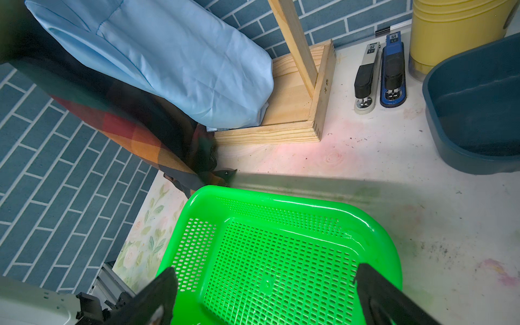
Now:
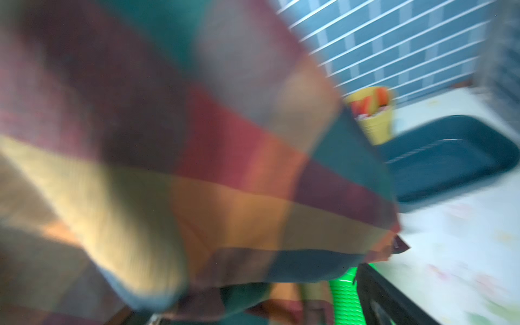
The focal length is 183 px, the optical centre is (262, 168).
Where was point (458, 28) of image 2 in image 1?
out of view
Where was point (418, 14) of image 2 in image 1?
out of view
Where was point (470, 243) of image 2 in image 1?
out of view
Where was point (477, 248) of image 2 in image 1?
out of view
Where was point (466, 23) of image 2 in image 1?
out of view
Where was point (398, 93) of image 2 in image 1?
out of view
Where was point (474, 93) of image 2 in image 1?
out of view
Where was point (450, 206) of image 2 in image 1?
out of view
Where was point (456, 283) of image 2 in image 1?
out of view
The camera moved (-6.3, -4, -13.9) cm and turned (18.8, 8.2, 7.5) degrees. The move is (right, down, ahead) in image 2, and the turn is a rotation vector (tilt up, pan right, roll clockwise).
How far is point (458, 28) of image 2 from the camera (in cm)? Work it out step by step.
In image 1: out of view, so can't triangulate
Estimated depth ≈ 45.9 cm
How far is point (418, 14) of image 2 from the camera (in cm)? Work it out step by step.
In image 1: out of view, so can't triangulate
Estimated depth ≈ 45.0 cm
